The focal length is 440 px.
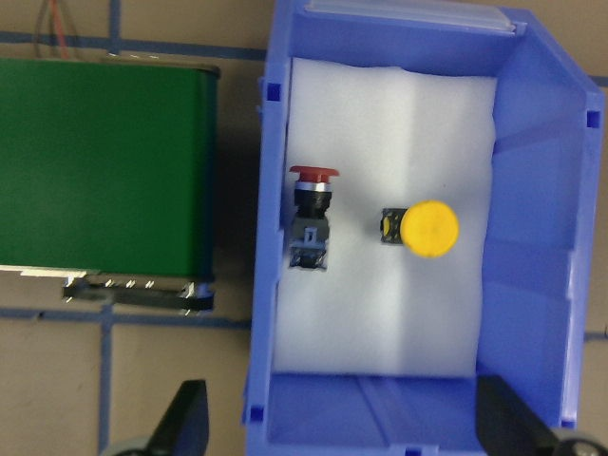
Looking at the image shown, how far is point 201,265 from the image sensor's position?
1.059 feet

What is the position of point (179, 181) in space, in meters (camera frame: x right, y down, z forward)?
(-0.091, -0.033, 0.317)

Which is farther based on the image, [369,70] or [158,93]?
[369,70]

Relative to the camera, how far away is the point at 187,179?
1.041 feet

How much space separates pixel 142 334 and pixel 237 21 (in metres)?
0.288

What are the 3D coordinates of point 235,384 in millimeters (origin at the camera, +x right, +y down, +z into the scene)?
(-64, 141, 398)

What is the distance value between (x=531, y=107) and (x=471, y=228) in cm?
10.4

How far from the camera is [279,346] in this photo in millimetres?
362

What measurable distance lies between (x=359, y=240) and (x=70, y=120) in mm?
235

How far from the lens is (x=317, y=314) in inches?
14.38

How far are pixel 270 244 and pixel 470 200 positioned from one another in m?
0.198

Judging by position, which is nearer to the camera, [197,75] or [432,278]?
[197,75]

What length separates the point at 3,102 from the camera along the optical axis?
310 mm

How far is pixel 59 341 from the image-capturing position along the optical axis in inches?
15.33

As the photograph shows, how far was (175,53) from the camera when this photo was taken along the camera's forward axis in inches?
15.09

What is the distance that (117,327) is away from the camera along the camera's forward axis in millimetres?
391

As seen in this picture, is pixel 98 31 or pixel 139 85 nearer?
pixel 139 85
